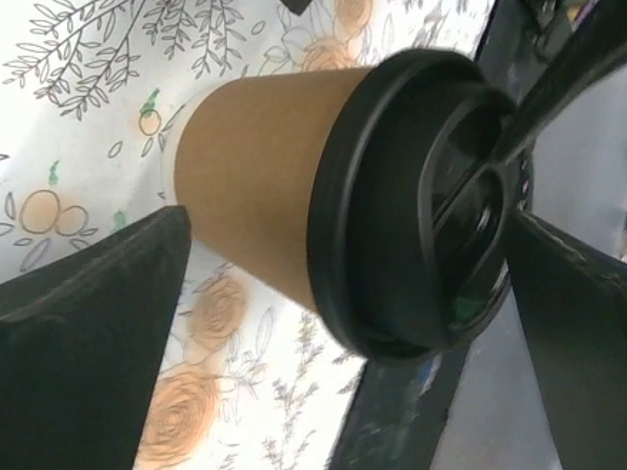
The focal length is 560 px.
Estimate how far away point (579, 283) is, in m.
0.102
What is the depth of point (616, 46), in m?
0.114
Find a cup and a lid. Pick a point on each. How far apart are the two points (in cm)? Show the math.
Cup: pixel (352, 187), depth ≈ 12.8 cm
Lid: pixel (414, 197), depth ≈ 12.3 cm
Difference across the image ≈ 1.4 cm
Depth difference = 12.8 - 12.3 = 0.5 cm
Total distance = √(difference across the image² + depth difference²) = √(1.4² + 0.5²) = 1.5 cm
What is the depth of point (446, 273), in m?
0.143
